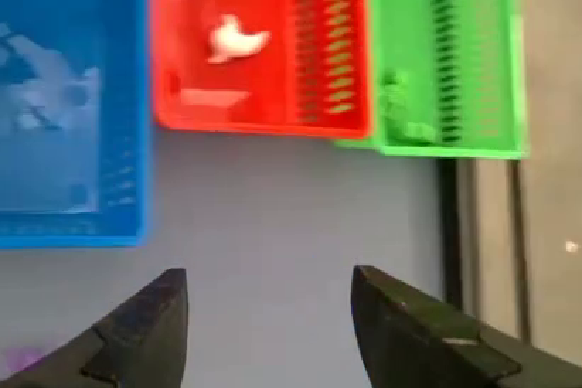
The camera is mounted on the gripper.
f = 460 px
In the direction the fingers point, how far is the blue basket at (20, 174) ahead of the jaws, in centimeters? 12 cm
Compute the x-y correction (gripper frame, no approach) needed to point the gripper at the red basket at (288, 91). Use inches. Right: 1 in, up: 1 in
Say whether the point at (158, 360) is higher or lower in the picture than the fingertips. Lower
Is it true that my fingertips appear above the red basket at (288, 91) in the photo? No
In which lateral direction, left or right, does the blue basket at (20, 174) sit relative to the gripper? Left
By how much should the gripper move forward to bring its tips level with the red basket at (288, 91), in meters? 0.20 m
